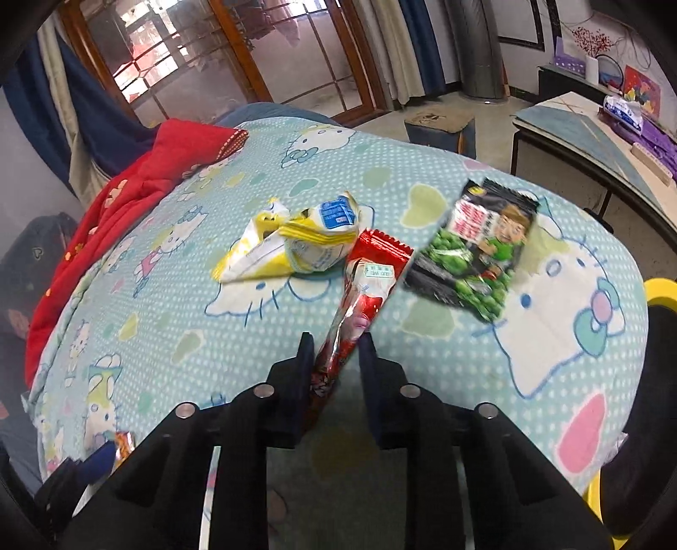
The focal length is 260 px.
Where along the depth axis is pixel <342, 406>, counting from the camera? 0.106 m.
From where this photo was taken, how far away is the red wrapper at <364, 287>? 0.128 m.
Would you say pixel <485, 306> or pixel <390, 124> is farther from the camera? Pixel <390, 124>.
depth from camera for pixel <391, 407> 0.072 m.
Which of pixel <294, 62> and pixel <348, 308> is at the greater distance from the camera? Pixel <294, 62>.
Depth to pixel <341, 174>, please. 0.218 m.
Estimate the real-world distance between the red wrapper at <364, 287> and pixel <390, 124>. 1.795 m.
